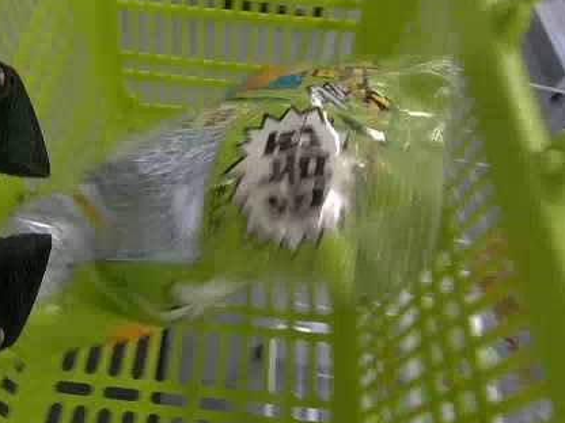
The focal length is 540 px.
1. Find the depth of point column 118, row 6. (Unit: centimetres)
33.4 cm
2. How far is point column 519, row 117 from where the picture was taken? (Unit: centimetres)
18.3 cm
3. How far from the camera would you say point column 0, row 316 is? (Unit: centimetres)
13.8 cm
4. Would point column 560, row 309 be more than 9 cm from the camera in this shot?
yes
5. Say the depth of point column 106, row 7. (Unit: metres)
0.332 m
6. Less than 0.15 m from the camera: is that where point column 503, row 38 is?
no
